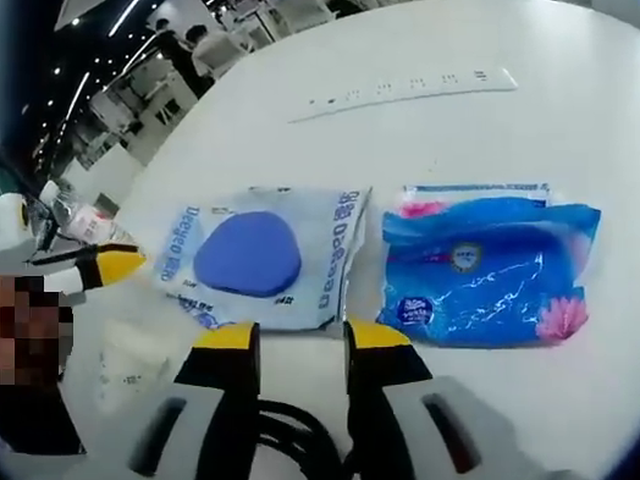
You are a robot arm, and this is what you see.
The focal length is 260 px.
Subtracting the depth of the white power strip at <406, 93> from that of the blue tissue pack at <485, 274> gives -13.2 cm.
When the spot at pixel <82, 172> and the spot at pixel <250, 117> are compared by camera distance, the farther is the spot at pixel <82, 172>.
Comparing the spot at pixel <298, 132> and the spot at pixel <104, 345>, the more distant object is the spot at pixel <298, 132>.
